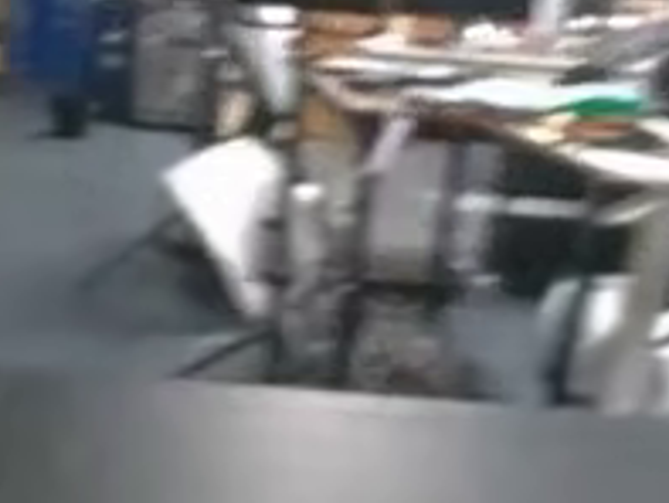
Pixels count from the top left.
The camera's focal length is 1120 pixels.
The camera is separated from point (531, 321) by 3.66 m.
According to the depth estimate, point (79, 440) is 0.57 m from the camera.
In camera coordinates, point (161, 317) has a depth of 3.32 m.
